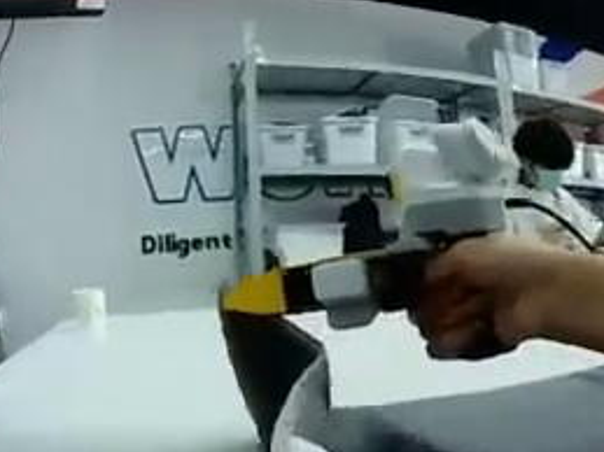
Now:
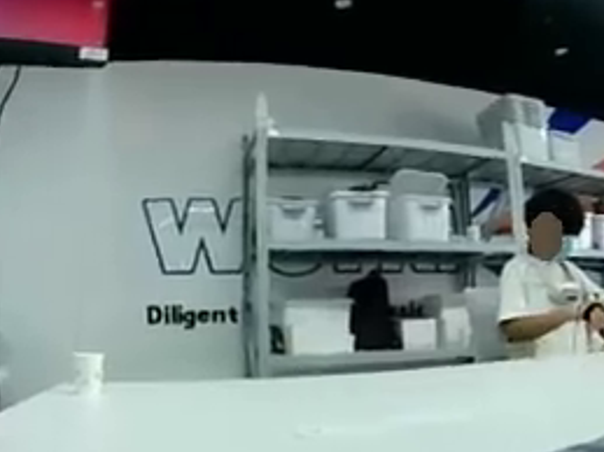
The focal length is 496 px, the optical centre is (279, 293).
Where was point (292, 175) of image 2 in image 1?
[281, 101]
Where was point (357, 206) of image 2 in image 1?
[348, 131]
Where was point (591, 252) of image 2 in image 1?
[583, 181]
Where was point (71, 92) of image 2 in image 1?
[54, 30]
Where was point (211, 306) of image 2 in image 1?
[204, 233]
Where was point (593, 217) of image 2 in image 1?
[585, 147]
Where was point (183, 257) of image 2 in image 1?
[174, 185]
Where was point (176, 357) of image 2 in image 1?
[171, 285]
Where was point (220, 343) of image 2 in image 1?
[214, 269]
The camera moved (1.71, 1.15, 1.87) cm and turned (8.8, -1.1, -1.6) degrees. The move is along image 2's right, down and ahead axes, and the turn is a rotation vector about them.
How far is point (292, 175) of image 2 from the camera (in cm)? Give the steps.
In image 1: (281, 101)
Lens distortion: too large to triangulate
Depth by eye ≈ 296.2 cm
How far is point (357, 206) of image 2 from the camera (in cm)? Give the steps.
In image 1: (348, 131)
Lens distortion: too large to triangulate
Depth by eye ≈ 242.5 cm
